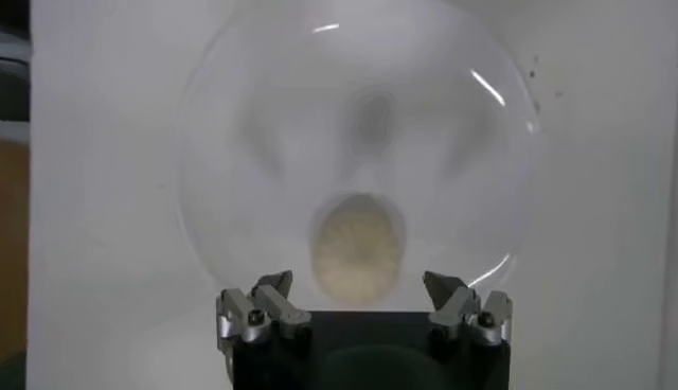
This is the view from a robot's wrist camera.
Input: the depth at the surface at [446, 300]?
Output: 17.8 centimetres
Input: Less than 20 centimetres between the lens and the surface at [237, 72]?
Output: no
Input: Estimate the distance between the camera and the surface at [418, 193].
Output: 31.0 centimetres
